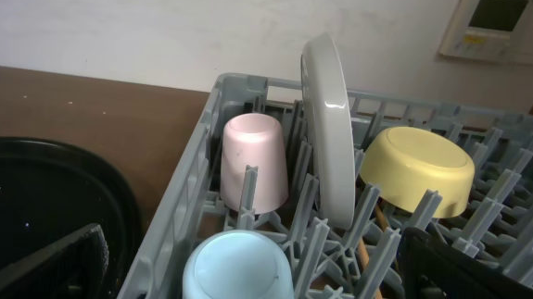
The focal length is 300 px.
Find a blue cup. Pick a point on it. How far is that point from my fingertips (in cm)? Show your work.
Where the fingertips would meet: at (247, 242), depth ~ 9.5 cm
Blue cup: at (235, 267), depth ~ 15.8 cm
Ahead = object depth - fingertip depth = 15.8 - 9.5 = 6.3 cm
Right of the fingertips ~ -0.6 cm
Down from the fingertips ~ 3.7 cm
Total distance = sqrt(ahead**2 + right**2 + down**2) = sqrt(6.3**2 + (-0.6)**2 + 3.7**2) = 7.3 cm
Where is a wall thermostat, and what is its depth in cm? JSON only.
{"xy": [494, 21], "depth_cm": 52.0}
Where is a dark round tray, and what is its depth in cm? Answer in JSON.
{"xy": [18, 196], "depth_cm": 31.4}
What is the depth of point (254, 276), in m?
0.15
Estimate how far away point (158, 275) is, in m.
0.18
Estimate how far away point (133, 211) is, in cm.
30.0
